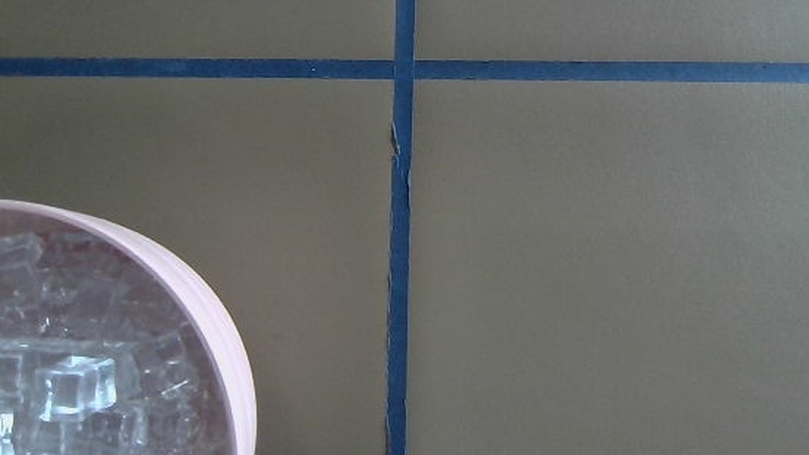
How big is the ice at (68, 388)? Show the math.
Physical span ≈ 3.5 cm
Edge pixels: (35, 388), (115, 388)
Apparent span = 115 − 35 = 80 px
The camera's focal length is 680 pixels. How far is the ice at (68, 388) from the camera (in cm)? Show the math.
Depth = focal length × physical span ÷ apparent span = 680 × 3.5 ÷ 80 = 29.8 cm
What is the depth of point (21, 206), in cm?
26.3
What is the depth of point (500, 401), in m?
0.348
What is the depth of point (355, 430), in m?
0.350
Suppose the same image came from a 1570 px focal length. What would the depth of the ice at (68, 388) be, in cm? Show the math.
Depth = focal length × physical span ÷ apparent span = 1570 × 3.5 ÷ 80 = 68.7 cm
